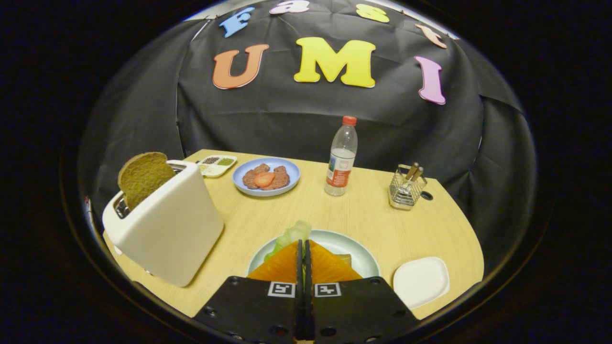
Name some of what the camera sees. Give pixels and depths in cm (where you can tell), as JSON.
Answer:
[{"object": "plastic water bottle", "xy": [341, 160]}, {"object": "leafy greens", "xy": [292, 234]}, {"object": "small white tray", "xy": [420, 281]}, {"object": "red slice", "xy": [266, 177], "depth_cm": 41.5}, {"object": "small divided dish", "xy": [217, 165], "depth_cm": 47.6}, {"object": "pale green plate", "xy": [361, 255], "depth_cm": 21.3}]

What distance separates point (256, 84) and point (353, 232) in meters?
0.73

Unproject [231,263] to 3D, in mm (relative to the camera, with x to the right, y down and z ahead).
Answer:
(-136, 174, 197)

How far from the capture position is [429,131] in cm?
54.8

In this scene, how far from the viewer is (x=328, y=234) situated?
248mm

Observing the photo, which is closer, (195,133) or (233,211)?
(233,211)

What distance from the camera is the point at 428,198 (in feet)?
1.35

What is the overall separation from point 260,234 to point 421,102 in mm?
825

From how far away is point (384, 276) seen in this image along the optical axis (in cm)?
18.4

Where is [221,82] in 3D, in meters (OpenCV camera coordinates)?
(-0.440, -0.524, 0.519)

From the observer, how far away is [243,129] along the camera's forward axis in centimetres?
65.6

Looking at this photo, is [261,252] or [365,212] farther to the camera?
[365,212]

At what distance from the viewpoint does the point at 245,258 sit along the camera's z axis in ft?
0.70

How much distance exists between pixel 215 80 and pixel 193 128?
0.34 meters

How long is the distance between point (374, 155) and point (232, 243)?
0.67m

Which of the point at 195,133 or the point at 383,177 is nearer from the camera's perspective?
the point at 383,177

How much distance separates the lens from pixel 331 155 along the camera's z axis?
1.201ft

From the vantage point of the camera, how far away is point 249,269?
16.6cm
